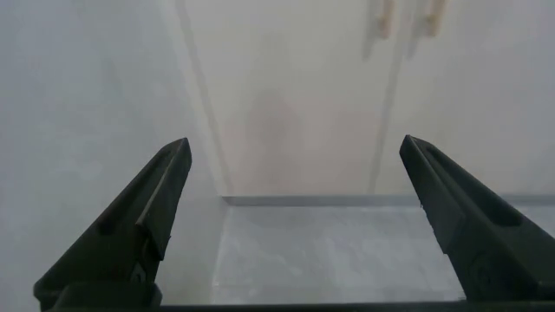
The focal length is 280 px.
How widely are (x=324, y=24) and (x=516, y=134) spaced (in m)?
0.526

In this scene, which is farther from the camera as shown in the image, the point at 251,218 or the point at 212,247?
the point at 251,218

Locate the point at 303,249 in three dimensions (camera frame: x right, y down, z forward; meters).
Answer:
(0.081, 0.256, 0.817)

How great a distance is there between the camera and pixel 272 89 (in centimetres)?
59.3

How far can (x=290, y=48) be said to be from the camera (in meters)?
0.535

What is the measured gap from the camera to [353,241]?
2.704ft

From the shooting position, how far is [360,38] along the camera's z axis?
517mm

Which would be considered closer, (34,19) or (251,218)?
(34,19)

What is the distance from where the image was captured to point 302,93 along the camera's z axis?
596 mm

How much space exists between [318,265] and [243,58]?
22.35 inches

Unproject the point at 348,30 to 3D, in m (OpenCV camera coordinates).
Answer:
(0.130, -0.233, 0.508)

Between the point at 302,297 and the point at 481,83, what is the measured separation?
63.5 cm

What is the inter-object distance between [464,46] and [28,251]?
70.1 cm

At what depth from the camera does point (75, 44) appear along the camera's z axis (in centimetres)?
31.6

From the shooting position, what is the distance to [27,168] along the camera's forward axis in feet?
0.864

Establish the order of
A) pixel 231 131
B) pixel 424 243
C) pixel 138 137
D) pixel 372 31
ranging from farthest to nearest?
pixel 424 243, pixel 231 131, pixel 372 31, pixel 138 137

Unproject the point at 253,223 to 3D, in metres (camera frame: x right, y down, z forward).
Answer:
(-0.069, 0.196, 0.883)

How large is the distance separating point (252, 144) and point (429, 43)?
1.380ft

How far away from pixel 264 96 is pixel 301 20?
168 mm

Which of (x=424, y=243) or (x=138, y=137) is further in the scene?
(x=424, y=243)

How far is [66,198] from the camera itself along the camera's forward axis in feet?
1.004

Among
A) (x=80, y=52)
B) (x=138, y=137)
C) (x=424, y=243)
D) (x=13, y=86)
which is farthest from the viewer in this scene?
(x=424, y=243)

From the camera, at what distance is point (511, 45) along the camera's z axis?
517 mm
